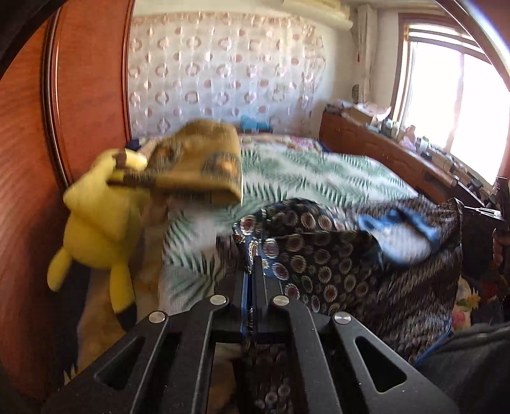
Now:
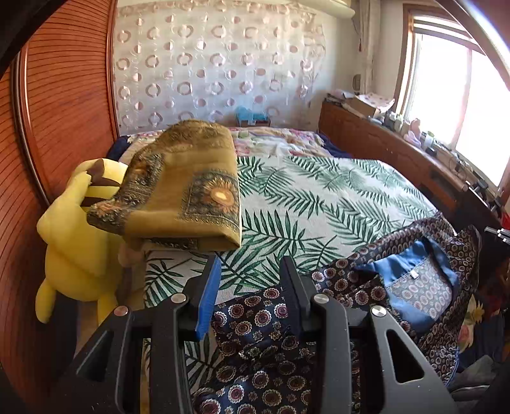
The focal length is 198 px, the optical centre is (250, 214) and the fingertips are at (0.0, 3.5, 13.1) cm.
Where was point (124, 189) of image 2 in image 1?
[152, 165]
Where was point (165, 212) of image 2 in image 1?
[187, 174]
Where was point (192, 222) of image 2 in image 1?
[207, 179]
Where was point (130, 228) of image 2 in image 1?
[160, 183]
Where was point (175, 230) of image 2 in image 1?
[195, 184]
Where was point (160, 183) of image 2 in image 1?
[181, 160]
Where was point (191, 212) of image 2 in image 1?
[206, 174]
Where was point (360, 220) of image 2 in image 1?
[341, 195]
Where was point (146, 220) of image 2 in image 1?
[172, 178]
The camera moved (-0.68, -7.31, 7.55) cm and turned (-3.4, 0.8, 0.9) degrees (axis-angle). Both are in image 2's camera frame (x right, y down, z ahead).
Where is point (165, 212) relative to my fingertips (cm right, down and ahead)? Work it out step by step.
Match in image 1: (187, 174)
Lens distortion: small
Corrected for the turn = (187, 174) rotated by (3.4, -0.8, -0.9) degrees = (182, 162)
Shift in y = 162 - 212 = -50 px
Pixels from centre = 162 - 214 = -52 px
Depth = (focal length · move down - pixels from centre · move ahead) / shift = (198 · (-7.31) - (-52) · 7.55) / (-50) = (-1447.38 - (-392.6)) / (-50) = -1054.78 / (-50) = 21.1 cm
Right of the camera ≈ -9.7 cm
Down from the camera ≈ -0.2 cm
From the fingertips = (right, down, depth) - fingertips = (-9.7, -0.2, 21.1) - (0.0, 3.5, 13.1) = (-9.7, -3.7, 8.0) cm
Between the fingers? no
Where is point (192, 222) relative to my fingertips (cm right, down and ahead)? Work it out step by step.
Match in image 1: (207, 179)
Lens distortion: small
Corrected for the turn = (207, 179) rotated by (3.4, -0.8, -0.9) degrees = (203, 167)
Shift in y = 167 - 222 = -55 px
Pixels from centre = 167 - 214 = -47 px
Depth = (focal length · move down - pixels from centre · move ahead) / shift = (198 · (-7.31) - (-47) · 7.55) / (-55) = (-1447.38 - (-354.85)) / (-55) = -1092.53 / (-55) = 19.9 cm
Right of the camera ≈ -6.0 cm
Down from the camera ≈ 0.9 cm
From the fingertips = (right, down, depth) - fingertips = (-6.0, 0.9, 19.9) - (0.0, 3.5, 13.1) = (-6.0, -2.6, 6.8) cm
Between the fingers? no
